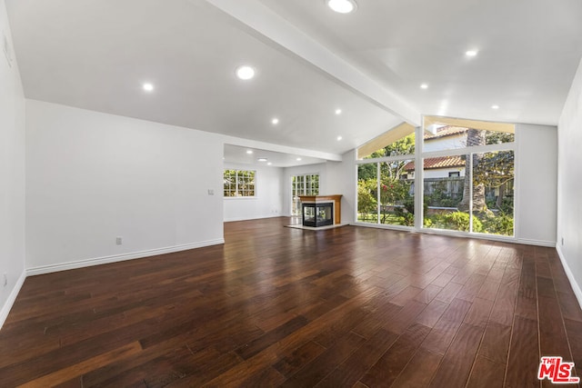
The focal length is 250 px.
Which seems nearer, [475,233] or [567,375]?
[567,375]

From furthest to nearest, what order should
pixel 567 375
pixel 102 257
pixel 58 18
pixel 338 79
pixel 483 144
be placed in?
1. pixel 483 144
2. pixel 102 257
3. pixel 338 79
4. pixel 58 18
5. pixel 567 375

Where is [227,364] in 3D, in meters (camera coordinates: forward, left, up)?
(1.63, 0.41, -1.10)

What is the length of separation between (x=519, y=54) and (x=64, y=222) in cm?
580

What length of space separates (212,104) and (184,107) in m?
0.46

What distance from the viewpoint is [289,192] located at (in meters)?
11.1

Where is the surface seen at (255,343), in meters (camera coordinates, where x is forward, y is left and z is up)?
(1.86, 0.26, -1.09)

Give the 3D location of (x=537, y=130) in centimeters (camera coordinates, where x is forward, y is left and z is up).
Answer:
(500, -486, 125)

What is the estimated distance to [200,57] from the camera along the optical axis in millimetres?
3092

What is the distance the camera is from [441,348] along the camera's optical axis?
1793mm

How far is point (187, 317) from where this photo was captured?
7.38 ft

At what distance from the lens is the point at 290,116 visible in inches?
200

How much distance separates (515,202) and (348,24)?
17.4 ft

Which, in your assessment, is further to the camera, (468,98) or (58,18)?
(468,98)

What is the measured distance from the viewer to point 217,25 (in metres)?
2.66

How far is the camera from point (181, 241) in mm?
4719

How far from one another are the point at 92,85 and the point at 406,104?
535 cm

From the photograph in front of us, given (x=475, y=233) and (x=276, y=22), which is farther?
(x=475, y=233)

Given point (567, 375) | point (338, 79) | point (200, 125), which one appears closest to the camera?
point (567, 375)

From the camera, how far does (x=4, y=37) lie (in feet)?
6.91

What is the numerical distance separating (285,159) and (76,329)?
7.13 meters

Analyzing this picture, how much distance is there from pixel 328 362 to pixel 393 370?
40 cm

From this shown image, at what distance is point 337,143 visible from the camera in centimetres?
734
